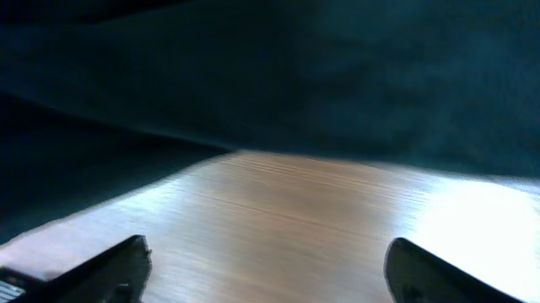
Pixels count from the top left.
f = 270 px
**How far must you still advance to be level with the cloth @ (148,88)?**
15.5 centimetres

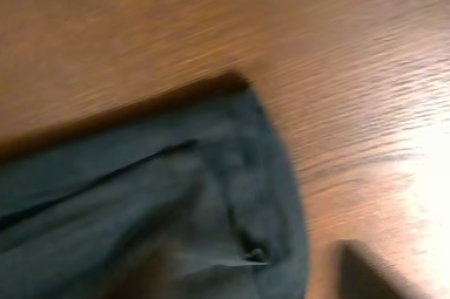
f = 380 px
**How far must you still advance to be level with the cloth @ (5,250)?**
10.2 centimetres

